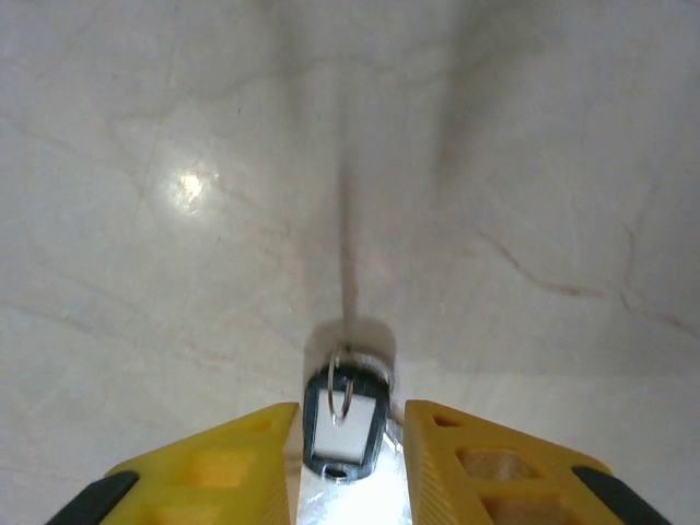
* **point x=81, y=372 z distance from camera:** 12cm
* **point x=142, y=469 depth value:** 7cm
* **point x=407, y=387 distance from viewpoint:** 11cm
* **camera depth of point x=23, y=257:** 10cm
